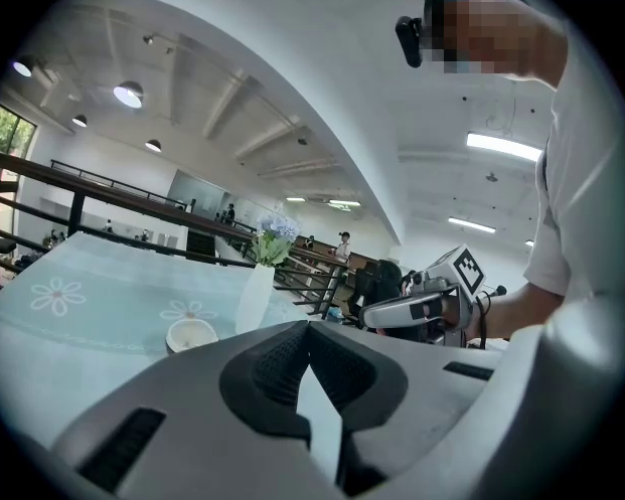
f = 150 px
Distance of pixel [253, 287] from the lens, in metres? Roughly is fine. Looks like 0.36 m.
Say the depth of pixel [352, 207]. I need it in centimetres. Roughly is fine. It's roughly 550 cm from the lens.
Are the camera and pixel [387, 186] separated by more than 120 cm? yes
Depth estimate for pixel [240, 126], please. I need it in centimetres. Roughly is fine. It's roughly 320 cm from the lens.
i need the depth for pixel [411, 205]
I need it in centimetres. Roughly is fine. 427 cm.
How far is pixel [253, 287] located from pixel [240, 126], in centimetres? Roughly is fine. About 484 cm apart.
